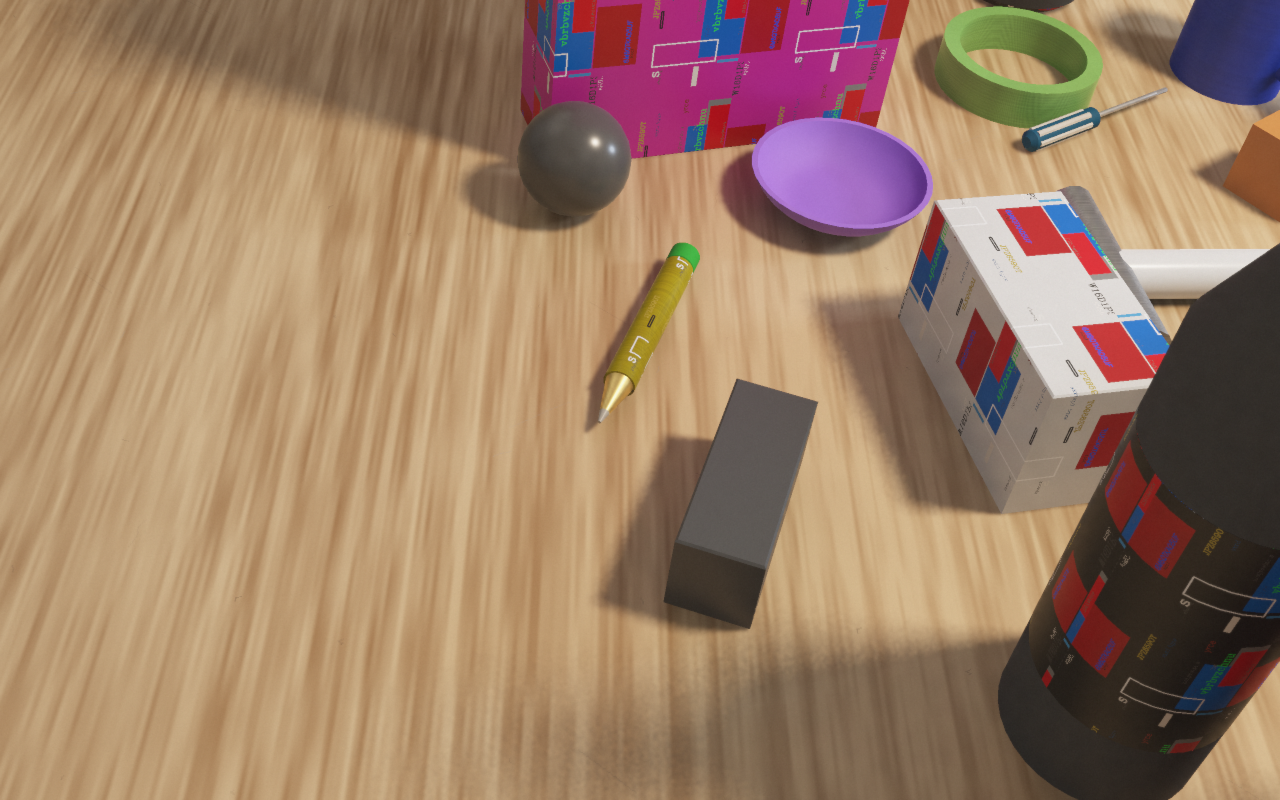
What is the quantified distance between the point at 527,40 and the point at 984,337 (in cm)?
29.4

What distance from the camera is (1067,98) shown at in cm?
79.4

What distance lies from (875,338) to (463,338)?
0.196 metres

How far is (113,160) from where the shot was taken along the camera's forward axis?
0.702 meters

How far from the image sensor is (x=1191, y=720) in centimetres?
45.7

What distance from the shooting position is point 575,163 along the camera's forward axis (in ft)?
2.184

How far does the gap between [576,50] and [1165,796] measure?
42.7 centimetres

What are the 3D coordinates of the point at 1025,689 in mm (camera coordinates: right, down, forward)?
(139, 104, 500)

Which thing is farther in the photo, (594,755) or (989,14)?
(989,14)

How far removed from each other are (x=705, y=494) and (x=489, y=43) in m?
0.387

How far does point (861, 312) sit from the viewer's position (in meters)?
0.677

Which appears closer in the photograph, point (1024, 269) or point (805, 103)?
point (1024, 269)

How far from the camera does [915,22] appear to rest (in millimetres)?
876

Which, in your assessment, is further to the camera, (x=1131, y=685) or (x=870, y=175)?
(x=870, y=175)

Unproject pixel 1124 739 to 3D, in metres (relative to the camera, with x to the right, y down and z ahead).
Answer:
(0.164, 0.115, 0.470)

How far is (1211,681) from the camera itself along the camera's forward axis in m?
0.440

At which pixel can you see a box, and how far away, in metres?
(1029, 343), 0.563 metres

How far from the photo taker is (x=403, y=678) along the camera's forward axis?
20.04 inches
